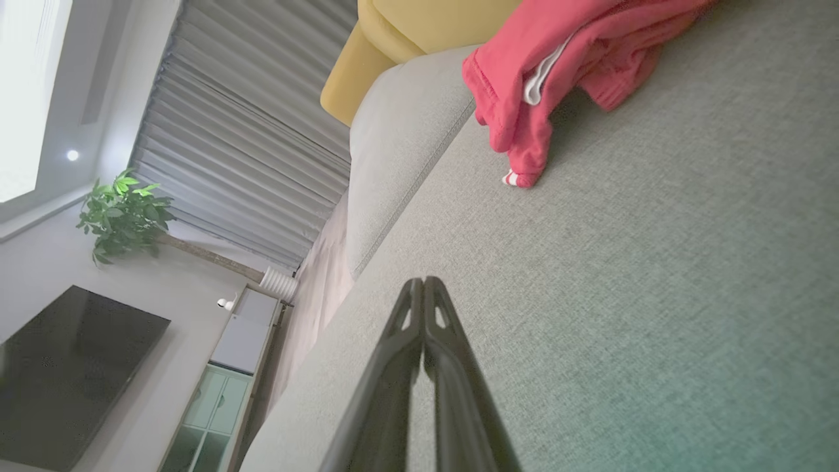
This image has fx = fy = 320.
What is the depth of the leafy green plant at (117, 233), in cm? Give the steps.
Actual span ≈ 78.8 cm
Edge pixels: (104, 263), (140, 184)
Span in pixels = √((140 − 104)² + (263 − 184)²) = 87 px
Distance = focal length × actual span / span in pixels = 320 × 78.8 / 87 = 289.8 cm
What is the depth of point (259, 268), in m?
3.845
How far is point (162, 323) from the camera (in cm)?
250.3
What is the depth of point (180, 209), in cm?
365.2
